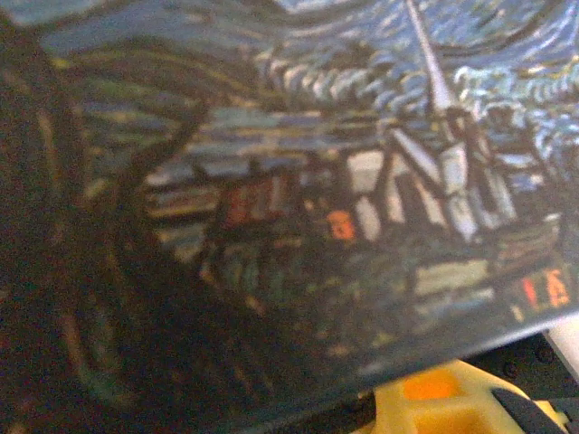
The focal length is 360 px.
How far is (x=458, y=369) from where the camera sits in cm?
7.0

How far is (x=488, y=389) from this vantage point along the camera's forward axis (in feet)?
0.209

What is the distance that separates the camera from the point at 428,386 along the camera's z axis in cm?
7.1

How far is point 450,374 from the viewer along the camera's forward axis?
69 mm

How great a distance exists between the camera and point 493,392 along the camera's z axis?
0.205ft
